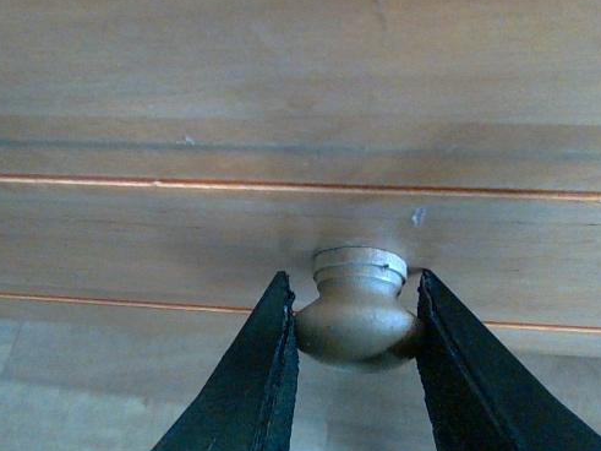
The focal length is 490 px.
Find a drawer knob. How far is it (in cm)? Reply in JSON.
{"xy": [359, 309], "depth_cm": 8.5}
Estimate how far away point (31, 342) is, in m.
0.429
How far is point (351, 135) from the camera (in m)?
0.061
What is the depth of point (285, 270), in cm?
10.1
